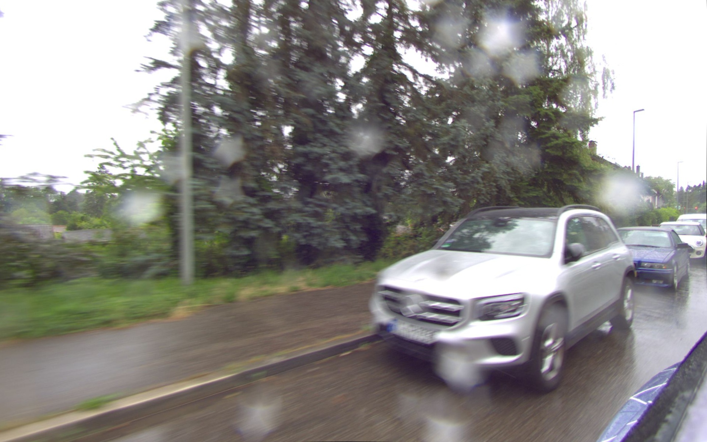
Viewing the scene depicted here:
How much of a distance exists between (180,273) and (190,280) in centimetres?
26

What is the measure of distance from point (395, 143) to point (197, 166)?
5219mm

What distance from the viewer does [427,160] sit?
980 cm

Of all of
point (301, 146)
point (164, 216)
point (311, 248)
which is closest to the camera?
point (164, 216)

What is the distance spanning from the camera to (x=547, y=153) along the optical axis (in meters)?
13.7

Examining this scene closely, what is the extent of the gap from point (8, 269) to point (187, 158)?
4045mm

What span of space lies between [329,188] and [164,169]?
141 inches

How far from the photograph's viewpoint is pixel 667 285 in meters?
7.52

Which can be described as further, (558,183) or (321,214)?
(558,183)

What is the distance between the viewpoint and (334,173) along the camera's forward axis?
785 cm

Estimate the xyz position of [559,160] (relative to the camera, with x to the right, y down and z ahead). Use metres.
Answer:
(7.48, -1.91, 12.99)

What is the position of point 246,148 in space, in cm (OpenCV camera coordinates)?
(-224, -144, 800)

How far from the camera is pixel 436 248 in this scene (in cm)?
470

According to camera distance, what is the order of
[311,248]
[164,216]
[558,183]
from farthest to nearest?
[558,183]
[311,248]
[164,216]

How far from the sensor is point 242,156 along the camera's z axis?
24.8 feet

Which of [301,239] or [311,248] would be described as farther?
[311,248]

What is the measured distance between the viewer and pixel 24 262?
6954 mm

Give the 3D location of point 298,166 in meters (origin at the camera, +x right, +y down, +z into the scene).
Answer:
(-1.18, -1.12, 8.52)

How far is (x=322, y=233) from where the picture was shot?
27.2 feet

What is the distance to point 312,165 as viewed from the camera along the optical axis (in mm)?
8307

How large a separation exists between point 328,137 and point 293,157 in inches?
39.6

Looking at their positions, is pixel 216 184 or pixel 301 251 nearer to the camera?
pixel 216 184

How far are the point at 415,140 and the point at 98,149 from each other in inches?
501
